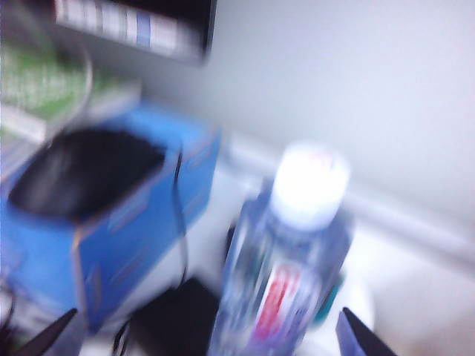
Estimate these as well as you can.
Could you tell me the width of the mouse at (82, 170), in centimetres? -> 7.1
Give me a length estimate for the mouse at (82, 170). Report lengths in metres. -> 0.100
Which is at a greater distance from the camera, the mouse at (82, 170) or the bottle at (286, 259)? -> mouse
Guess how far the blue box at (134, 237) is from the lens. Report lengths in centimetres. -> 28.9
